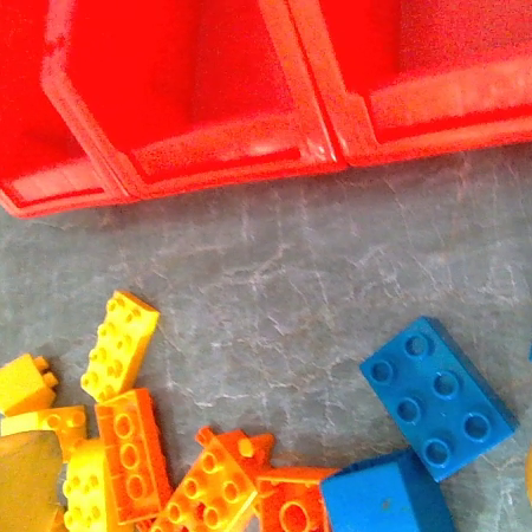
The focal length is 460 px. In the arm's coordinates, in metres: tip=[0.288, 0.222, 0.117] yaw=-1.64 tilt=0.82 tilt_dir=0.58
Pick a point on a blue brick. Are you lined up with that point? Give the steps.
Blue brick: at (389, 517)
Going straight down, the gripper lands at: (420, 414)
Error right in the image ≈ -0.009 m
Error up in the image ≈ -0.032 m
Image right, in the arm's axes = (cos(yaw), sin(yaw)) = (cos(-1.64), sin(-1.64)) = (-0.069, -0.998)
Image up, in the arm's axes = (-sin(yaw), cos(yaw)) = (0.998, -0.069)
Move = error right × image right + error up × image up = -0.009 × (-0.069, -0.998) + (-0.032) × (0.998, -0.069) = (-0.031, 0.011) m
Target = tip + move = (0.288, 0.222) + (-0.031, 0.011) = (0.257, 0.233) m
Distance to move = √((-0.031)² + 0.011²) = 0.033 m
Lined up (within 0.02 m)? 0.033 ≥ 0.02, so no
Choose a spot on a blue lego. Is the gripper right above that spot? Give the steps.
Blue lego: at (434, 393)
Going straight down, the gripper lands at: (420, 414)
Error right in the image ≈ 0.006 m
Error up in the image ≈ 0.007 m
Image right, in the arm's axes = (cos(yaw), sin(yaw)) = (cos(-1.64), sin(-1.64)) = (-0.069, -0.998)
Image up, in the arm's axes = (-sin(yaw), cos(yaw)) = (0.998, -0.069)
Move = error right × image right + error up × image up = 0.006 × (-0.069, -0.998) + 0.007 × (0.998, -0.069) = (0.007, -0.006) m
Target = tip + move = (0.288, 0.222) + (0.007, -0.006) = (0.295, 0.216) m
Distance to move = √(0.007² + (-0.006)²) = 0.009 m
Lined up (within 0.02 m)? 0.009 < 0.02, so yes
